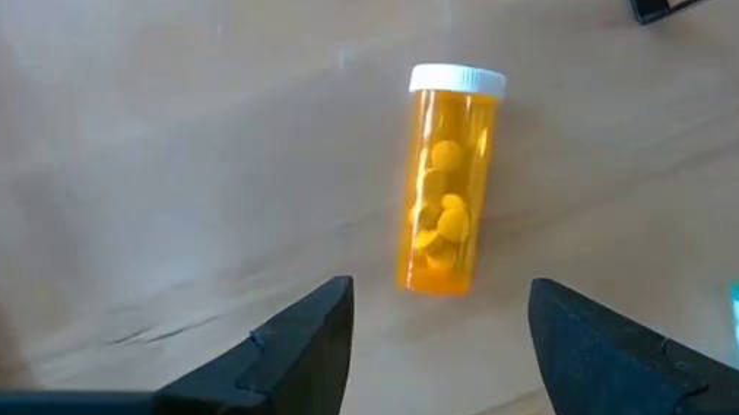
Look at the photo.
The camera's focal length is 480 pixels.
The orange bottle at [447, 181] is approximately 24 mm in width.
In the real world, the longest dimension of the orange bottle at [447, 181] is about 67 mm.
